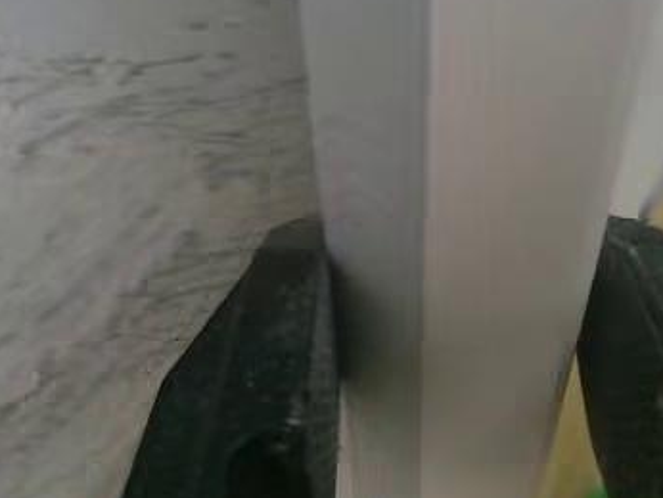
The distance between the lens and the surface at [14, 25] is 8.0 cm.
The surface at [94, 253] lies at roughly 10.3 cm from the camera.
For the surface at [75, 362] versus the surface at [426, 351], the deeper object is the surface at [75, 362].
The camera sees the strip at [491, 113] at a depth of 6.4 cm.
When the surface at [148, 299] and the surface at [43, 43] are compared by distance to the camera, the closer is the surface at [43, 43].
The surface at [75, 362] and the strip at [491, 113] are 7.3 cm apart.
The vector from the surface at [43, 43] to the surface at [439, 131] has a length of 4.6 cm.
